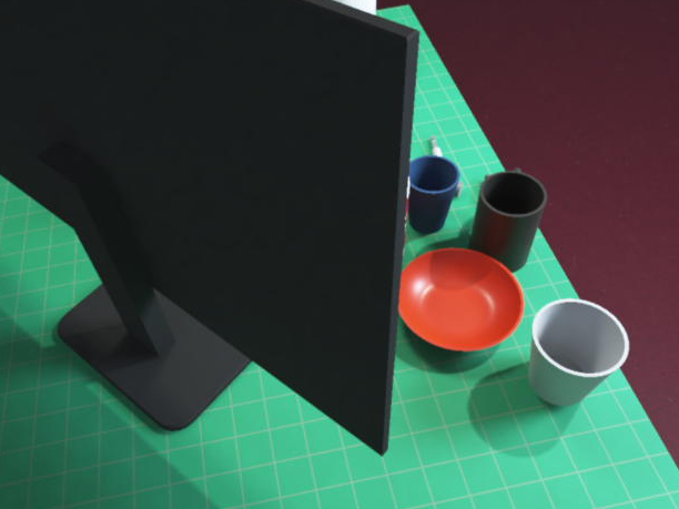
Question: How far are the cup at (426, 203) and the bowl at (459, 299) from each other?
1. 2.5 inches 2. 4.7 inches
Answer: 2.

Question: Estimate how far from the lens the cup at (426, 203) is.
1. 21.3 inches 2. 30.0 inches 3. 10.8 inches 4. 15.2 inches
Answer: 2.

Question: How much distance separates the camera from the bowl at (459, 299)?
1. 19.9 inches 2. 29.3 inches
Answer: 2.

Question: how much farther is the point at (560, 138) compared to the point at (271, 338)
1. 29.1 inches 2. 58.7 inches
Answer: 2.

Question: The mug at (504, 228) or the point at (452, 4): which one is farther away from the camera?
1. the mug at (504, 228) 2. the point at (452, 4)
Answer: 2.

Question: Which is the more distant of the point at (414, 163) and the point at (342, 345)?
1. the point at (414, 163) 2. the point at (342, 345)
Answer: 1.

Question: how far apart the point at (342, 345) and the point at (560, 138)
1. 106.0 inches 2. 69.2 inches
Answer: 2.

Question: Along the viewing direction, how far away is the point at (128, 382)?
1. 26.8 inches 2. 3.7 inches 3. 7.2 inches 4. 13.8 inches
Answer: 1.

